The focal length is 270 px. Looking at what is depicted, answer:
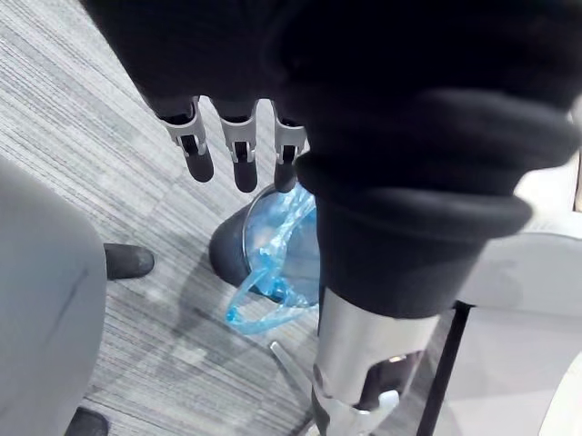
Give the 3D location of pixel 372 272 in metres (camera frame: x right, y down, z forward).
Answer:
(0.018, 0.011, 0.064)

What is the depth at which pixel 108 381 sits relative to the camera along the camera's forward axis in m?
0.50

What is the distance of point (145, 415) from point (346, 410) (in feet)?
2.04

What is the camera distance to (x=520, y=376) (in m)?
0.79

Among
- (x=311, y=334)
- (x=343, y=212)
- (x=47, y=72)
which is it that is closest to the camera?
(x=343, y=212)

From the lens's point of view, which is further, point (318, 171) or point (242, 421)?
point (242, 421)

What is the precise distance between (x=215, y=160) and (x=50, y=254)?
51.1 cm

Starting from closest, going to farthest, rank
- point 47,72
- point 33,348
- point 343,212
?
point 343,212 < point 33,348 < point 47,72

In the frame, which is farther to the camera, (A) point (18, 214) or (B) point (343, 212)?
(A) point (18, 214)

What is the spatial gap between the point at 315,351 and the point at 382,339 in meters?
0.73

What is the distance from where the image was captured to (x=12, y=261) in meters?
0.13

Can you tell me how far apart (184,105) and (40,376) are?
147 millimetres

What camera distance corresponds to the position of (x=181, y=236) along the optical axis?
58.3 cm

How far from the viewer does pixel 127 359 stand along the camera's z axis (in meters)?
0.52

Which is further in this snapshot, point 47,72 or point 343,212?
point 47,72

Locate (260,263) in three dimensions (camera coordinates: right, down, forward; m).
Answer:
(-0.048, 0.049, 0.362)

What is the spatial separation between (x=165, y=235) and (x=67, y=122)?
264 millimetres

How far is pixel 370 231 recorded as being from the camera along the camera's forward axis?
0.06m

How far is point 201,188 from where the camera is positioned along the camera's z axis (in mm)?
609

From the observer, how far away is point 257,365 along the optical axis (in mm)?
654

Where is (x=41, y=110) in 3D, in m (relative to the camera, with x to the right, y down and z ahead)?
(-0.451, -0.207, 0.477)

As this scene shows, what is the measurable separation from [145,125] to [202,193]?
6.79 inches

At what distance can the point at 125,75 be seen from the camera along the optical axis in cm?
54.6
